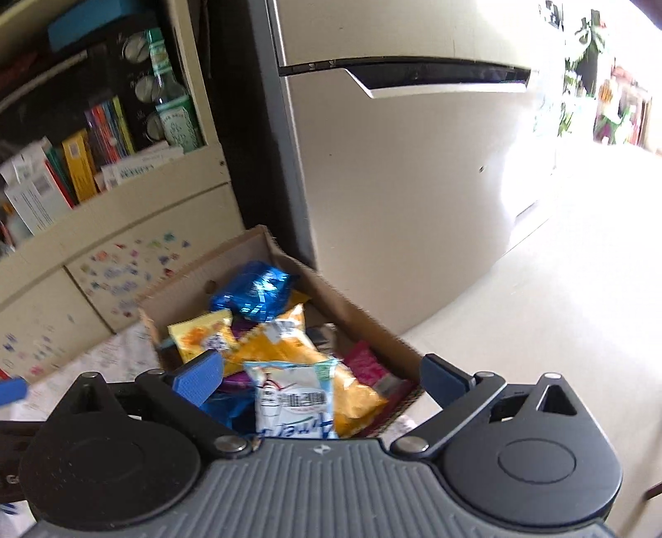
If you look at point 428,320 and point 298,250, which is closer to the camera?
point 298,250

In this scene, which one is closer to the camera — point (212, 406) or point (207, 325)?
point (212, 406)

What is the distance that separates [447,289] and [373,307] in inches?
9.22

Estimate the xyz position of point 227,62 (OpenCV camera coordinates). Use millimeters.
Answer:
(-147, -341, 368)

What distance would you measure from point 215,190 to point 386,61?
278mm

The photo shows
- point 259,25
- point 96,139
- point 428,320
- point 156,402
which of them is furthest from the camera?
point 428,320

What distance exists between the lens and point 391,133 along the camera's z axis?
348 mm

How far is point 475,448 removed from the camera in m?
0.05

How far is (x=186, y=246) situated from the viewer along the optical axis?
0.41 m

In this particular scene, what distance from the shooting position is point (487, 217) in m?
0.59

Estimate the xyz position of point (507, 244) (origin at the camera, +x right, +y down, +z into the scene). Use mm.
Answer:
(523, -112, 757)

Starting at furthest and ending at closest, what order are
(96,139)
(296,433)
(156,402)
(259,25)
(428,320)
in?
(428,320) → (96,139) → (259,25) → (296,433) → (156,402)

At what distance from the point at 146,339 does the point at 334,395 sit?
12.63 inches

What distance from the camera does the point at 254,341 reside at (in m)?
0.25

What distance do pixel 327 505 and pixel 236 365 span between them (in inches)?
9.58

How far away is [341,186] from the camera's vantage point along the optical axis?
1.195 ft

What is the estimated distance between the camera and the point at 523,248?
86.4 cm

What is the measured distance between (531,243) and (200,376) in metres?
1.09

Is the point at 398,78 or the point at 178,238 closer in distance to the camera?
the point at 398,78

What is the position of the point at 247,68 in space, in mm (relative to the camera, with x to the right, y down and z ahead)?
(-108, -307, 350)

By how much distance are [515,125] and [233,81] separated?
537 millimetres

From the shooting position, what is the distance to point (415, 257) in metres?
0.52

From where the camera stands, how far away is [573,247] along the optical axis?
0.84 m
